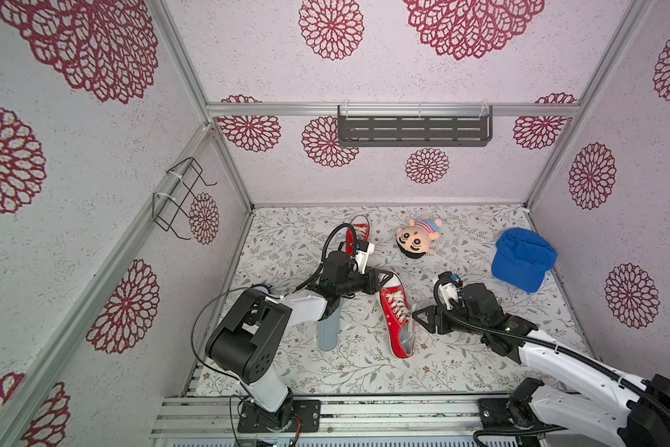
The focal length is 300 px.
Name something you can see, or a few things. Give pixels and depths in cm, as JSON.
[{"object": "plush doll head toy", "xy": [414, 240], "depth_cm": 101.6}, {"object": "blue cap", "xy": [522, 260], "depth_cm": 102.3}]
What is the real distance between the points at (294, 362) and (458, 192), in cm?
88.9
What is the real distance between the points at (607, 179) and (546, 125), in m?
0.27
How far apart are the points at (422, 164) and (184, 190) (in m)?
0.79
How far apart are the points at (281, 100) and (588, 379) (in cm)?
102.7
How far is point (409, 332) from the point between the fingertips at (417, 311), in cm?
6.3
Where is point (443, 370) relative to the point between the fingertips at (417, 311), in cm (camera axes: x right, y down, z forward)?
7.8, 17.2, 3.0
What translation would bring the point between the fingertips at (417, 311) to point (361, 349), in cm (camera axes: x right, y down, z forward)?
-15.4, 12.8, 6.9
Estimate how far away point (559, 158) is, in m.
1.08
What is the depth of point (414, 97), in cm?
94.0
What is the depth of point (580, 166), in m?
0.99
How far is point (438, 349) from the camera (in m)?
0.87
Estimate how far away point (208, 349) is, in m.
0.47
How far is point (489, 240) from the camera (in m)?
1.13
